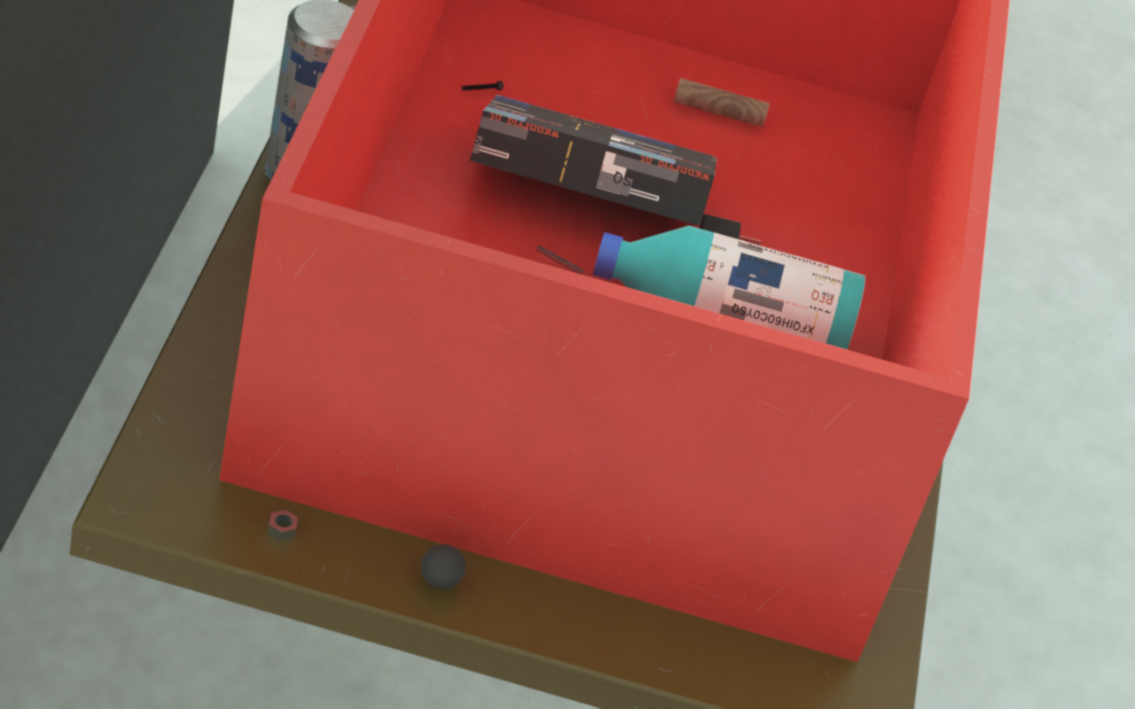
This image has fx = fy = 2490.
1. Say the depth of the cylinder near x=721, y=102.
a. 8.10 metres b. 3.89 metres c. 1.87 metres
c
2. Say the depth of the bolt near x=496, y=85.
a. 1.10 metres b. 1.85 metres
b
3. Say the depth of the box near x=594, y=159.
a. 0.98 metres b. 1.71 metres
b
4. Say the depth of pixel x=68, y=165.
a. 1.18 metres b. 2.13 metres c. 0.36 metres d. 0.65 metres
b
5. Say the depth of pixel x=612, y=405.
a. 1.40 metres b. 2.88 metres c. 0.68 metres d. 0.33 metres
a
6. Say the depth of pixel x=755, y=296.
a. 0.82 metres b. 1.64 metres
b
